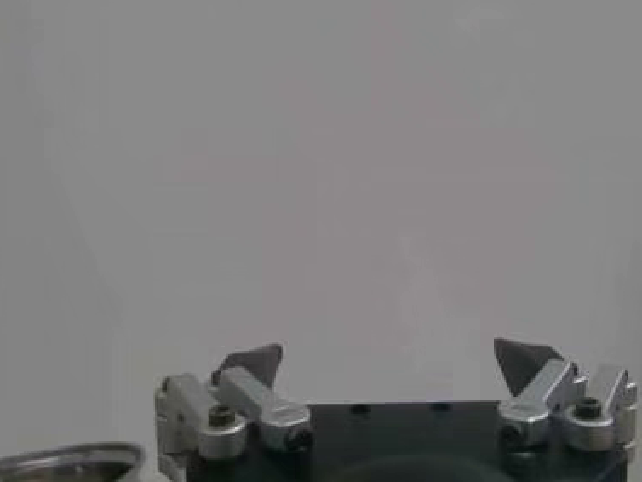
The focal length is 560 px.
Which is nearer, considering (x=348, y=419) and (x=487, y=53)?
(x=348, y=419)

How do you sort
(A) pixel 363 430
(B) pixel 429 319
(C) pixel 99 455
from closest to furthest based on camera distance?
(A) pixel 363 430
(C) pixel 99 455
(B) pixel 429 319

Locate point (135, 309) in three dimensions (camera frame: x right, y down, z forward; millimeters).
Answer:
(-203, 75, 640)

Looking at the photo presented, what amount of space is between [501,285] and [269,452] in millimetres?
510

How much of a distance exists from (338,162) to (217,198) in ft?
0.46

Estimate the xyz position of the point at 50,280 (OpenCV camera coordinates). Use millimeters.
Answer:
(-296, 43, 647)

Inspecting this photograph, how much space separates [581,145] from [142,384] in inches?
22.14

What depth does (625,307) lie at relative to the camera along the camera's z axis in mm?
601

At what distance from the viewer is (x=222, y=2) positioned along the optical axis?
2.162 ft

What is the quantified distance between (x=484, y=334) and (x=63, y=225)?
0.48 metres

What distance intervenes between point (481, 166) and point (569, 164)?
0.10 metres

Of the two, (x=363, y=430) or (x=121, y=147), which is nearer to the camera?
(x=363, y=430)

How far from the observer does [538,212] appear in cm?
61.7

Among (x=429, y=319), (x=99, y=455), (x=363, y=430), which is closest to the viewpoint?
(x=363, y=430)

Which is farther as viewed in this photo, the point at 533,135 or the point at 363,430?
the point at 533,135

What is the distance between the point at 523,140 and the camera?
0.63m

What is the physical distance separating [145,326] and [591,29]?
2.026ft

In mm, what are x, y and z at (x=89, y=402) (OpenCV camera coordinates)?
(-250, 176, 636)

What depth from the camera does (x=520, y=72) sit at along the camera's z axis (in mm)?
633

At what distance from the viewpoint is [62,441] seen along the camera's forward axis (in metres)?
0.63

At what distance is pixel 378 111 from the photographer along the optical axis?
63.9 centimetres

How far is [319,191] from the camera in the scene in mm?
637

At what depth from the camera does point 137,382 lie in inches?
25.01
